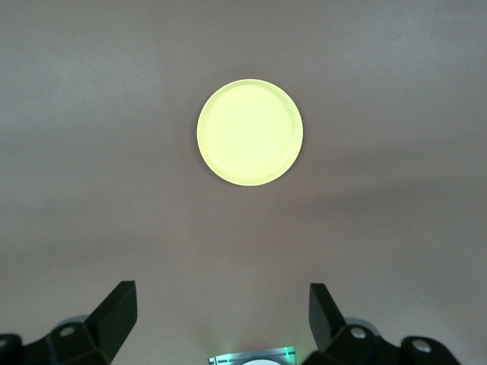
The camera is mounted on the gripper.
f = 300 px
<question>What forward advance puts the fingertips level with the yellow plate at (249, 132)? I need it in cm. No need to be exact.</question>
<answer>about 38 cm</answer>
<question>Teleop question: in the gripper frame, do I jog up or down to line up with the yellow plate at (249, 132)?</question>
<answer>up</answer>
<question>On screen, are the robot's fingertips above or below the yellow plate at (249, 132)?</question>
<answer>below</answer>
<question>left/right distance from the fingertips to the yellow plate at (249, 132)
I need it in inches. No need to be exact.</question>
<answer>right 1 in</answer>
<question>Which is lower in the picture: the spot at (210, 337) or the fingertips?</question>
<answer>the spot at (210, 337)</answer>
